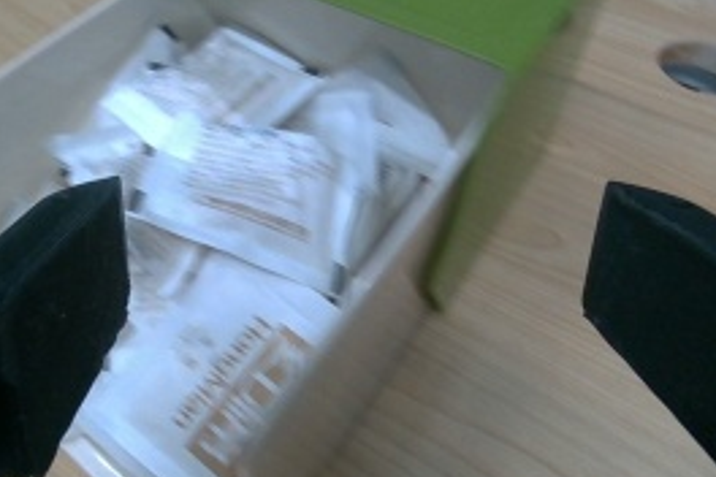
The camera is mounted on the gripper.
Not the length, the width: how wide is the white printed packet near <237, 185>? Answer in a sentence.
That'd be about 59 millimetres.

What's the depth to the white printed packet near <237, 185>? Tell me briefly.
Estimated at 177 millimetres.

